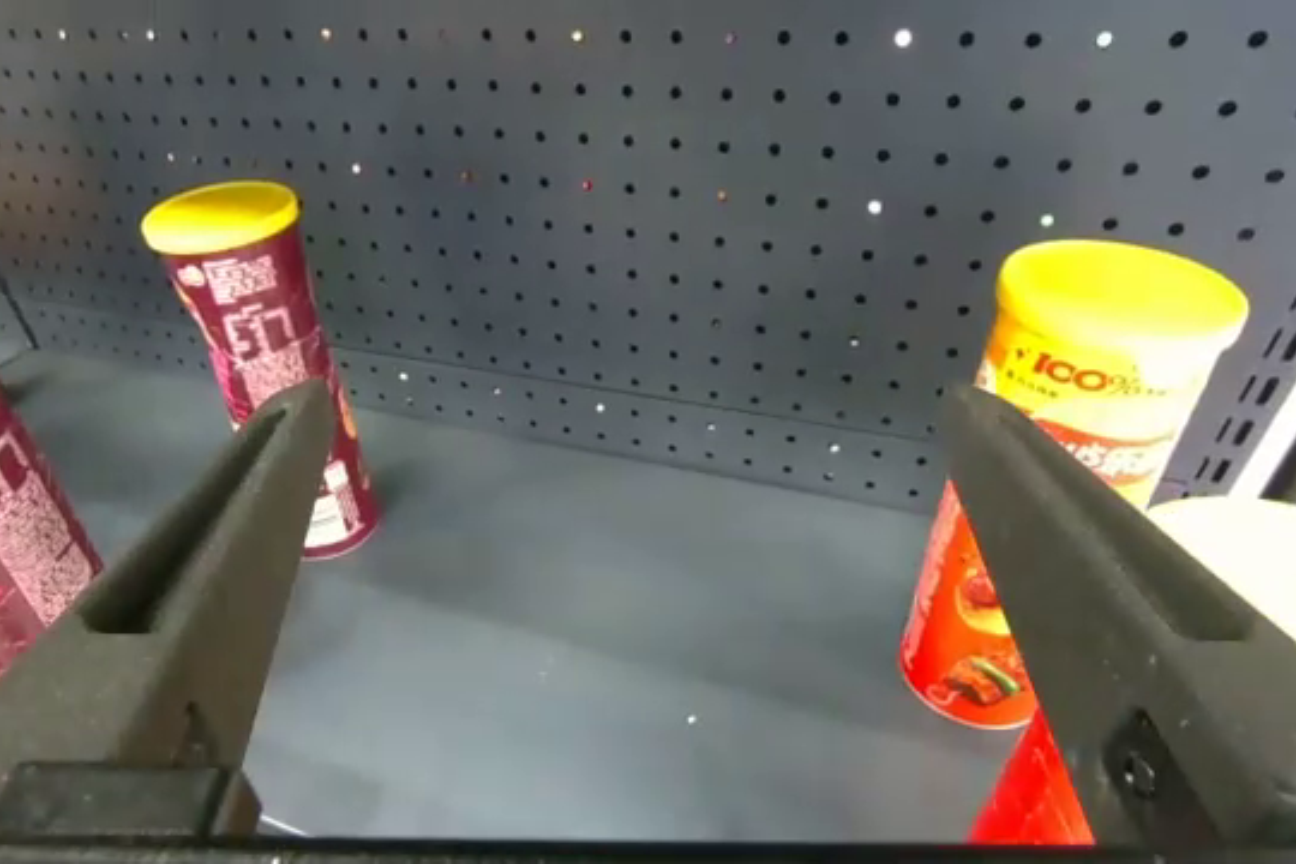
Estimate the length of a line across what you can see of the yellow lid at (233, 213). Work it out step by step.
Real size ≈ 6.6 cm
Edges: (142, 234), (297, 200)
Apparent size = √((297 − 142)² + (234 − 200)²) = 159 px
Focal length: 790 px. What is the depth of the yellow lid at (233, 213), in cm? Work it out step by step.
Depth = focal length × real size / apparent size = 790 × 6.6 / 159 = 32.8 cm
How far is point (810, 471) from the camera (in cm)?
46.5
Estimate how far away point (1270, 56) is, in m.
0.288
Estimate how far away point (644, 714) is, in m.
0.358
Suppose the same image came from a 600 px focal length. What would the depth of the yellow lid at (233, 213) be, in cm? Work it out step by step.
Depth = focal length × real size / apparent size = 600 × 6.6 / 159 = 24.9 cm
